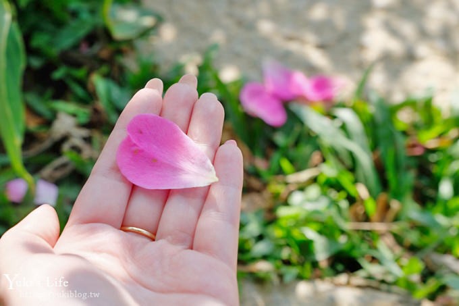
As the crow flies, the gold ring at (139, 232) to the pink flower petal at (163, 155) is 1.9 in.
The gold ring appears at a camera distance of 15.2 in.
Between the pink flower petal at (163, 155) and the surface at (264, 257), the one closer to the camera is the pink flower petal at (163, 155).
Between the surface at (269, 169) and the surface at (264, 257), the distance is 2.9 in.
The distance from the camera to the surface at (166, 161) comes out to 16.4 in.
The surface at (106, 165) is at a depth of 15.6 in.
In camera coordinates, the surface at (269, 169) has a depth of 22.8 in.
